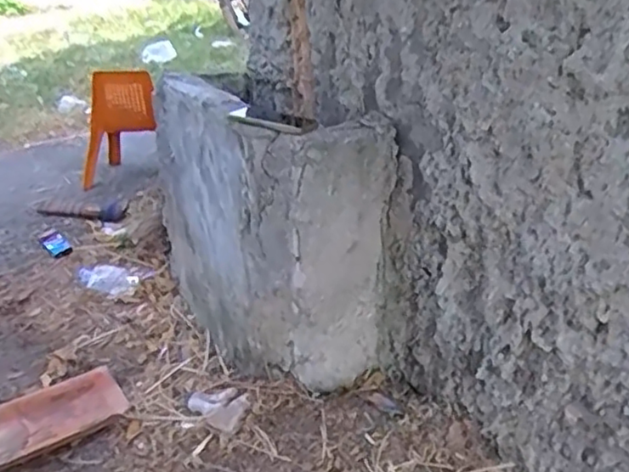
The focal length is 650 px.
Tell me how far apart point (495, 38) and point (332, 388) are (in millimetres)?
794

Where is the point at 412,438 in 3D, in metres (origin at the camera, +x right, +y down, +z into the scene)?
(0.182, 0.375, 1.206)

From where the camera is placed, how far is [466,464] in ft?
3.761

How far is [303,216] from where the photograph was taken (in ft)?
3.933

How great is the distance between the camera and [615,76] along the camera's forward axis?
0.819 meters

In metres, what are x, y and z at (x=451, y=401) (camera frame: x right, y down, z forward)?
(0.264, 0.318, 1.253)

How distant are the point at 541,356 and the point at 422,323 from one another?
28.9 centimetres

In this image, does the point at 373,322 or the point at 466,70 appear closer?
the point at 466,70

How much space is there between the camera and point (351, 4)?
1.267 meters

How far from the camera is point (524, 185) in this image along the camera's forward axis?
0.984 m

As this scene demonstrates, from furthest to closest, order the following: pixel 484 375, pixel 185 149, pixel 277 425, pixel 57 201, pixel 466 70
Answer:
pixel 57 201 > pixel 185 149 > pixel 277 425 > pixel 484 375 > pixel 466 70

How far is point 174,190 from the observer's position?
1694mm

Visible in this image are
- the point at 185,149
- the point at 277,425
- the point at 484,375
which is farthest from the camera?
the point at 185,149

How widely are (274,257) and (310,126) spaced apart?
25.4 cm

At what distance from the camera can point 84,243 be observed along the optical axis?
2003 millimetres

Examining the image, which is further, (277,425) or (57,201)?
(57,201)

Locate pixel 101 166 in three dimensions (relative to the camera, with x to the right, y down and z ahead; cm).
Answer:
(-77.6, -25.2, 237.3)

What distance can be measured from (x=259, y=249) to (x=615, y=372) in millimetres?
651

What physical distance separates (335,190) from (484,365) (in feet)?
1.354

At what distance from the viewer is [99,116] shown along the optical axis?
221.9cm

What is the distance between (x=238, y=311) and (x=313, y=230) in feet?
0.993

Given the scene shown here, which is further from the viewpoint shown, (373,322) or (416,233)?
(373,322)

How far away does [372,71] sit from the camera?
4.145ft
